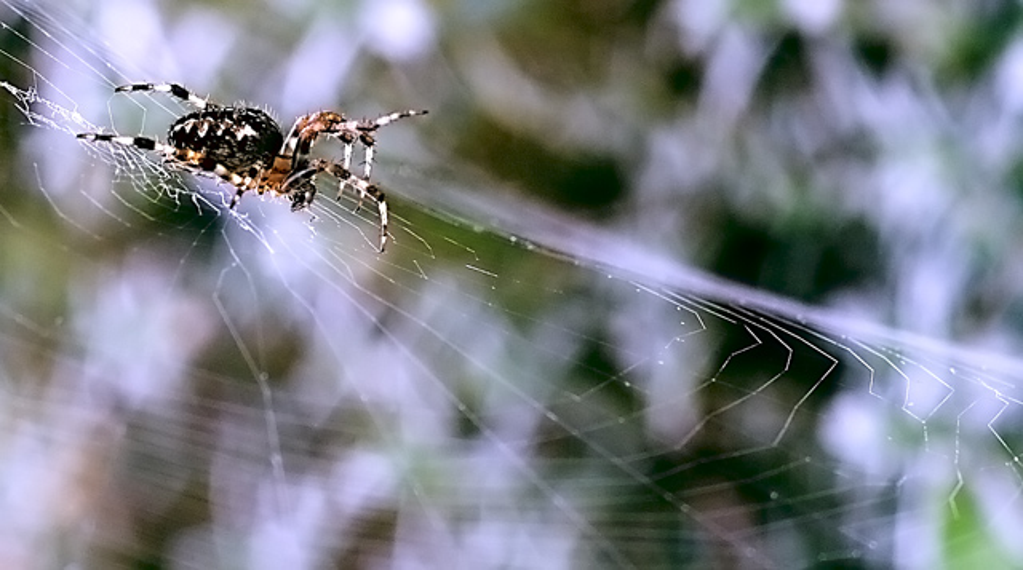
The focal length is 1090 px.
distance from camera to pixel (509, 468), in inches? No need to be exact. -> I'd estimate 5 in.
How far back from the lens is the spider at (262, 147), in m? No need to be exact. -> Approximately 0.09 m.
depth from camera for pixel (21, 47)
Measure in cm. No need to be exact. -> 10 cm.
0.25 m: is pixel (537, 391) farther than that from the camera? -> no
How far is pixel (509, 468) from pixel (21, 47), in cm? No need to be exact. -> That's roughly 7 cm.
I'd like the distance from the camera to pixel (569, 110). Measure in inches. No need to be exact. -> The depth is 5 in.
